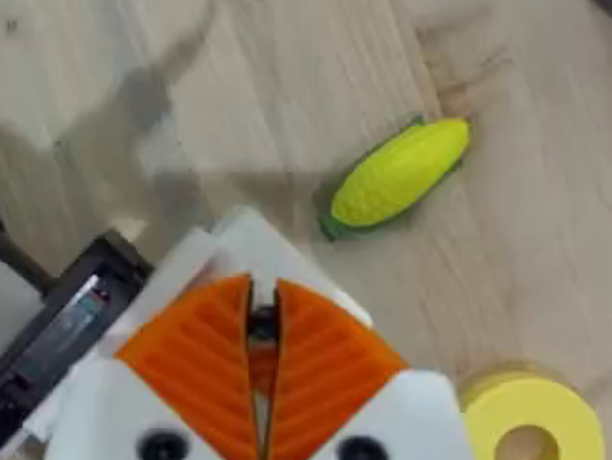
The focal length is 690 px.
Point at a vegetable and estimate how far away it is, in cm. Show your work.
Location: (396, 176)
Edge pixels: (320, 229), (468, 123)
Size in pixels = √((468 − 320)² + (229 − 123)²) = 182 px
Actual size ≈ 9.2 cm
Depth = focal length × actual size / size in pixels = 690 × 9.2 / 182 = 34.9 cm
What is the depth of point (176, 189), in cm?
36.9
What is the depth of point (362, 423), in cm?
13.1
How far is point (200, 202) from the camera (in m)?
0.370
